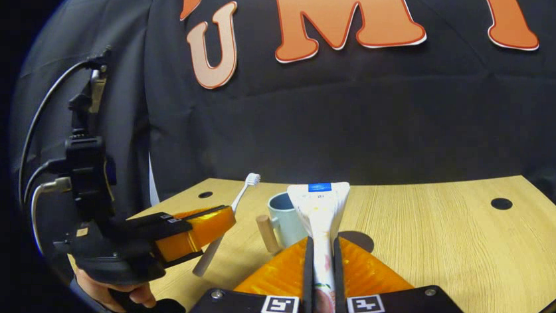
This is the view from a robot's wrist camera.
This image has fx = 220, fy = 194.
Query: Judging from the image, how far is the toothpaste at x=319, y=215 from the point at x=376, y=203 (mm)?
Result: That's roughly 363 millimetres.
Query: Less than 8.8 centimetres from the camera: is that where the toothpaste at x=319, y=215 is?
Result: No.
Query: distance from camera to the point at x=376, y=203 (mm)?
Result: Roughly 442 millimetres from the viewpoint.
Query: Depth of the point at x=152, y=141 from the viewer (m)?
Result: It's roughly 0.859 metres from the lens.
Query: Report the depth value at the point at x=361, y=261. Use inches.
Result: Depth: 4.0 inches.
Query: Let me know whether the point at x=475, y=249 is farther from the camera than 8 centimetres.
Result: Yes.
